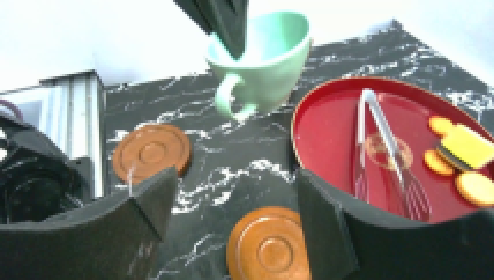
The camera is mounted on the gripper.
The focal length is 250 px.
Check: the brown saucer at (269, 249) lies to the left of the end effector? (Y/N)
N

